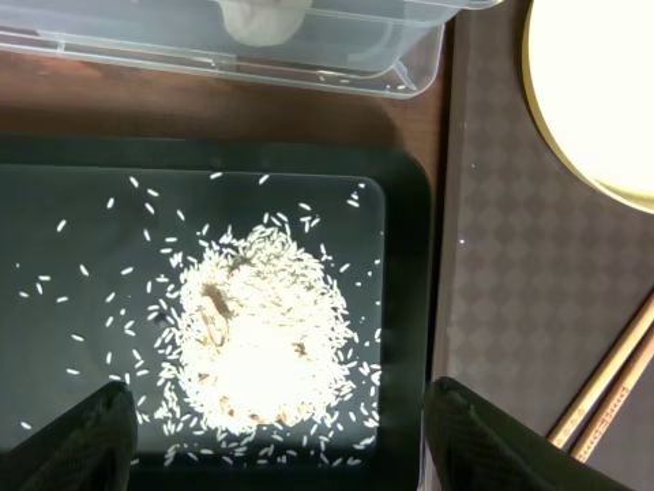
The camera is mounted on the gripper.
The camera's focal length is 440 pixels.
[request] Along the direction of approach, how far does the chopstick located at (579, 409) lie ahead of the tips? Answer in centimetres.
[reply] 12.0
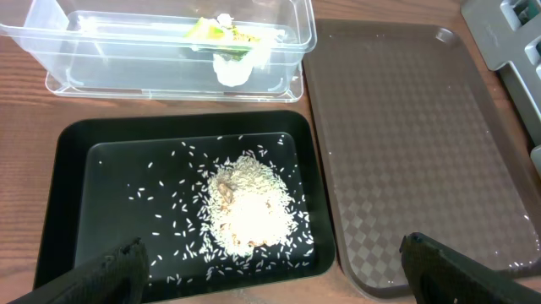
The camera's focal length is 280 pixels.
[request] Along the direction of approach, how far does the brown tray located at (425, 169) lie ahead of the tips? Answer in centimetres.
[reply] 25.6
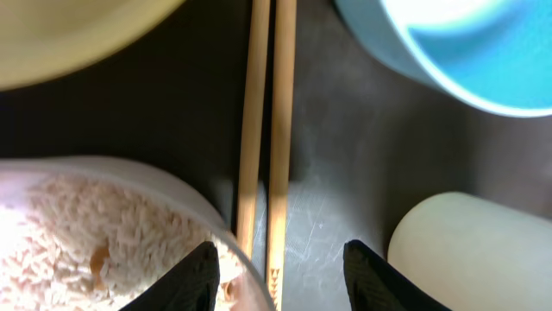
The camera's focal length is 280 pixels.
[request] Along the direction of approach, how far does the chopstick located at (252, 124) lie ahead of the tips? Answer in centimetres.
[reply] 2.8
